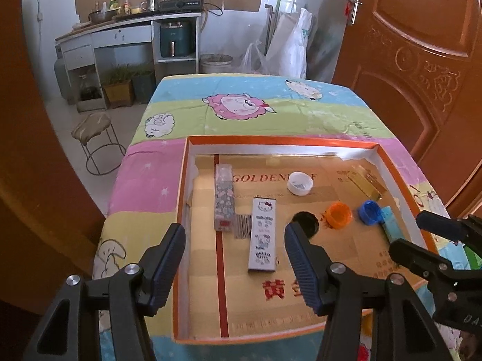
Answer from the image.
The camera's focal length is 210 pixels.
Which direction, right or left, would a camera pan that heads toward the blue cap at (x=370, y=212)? right
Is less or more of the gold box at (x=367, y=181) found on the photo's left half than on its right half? less
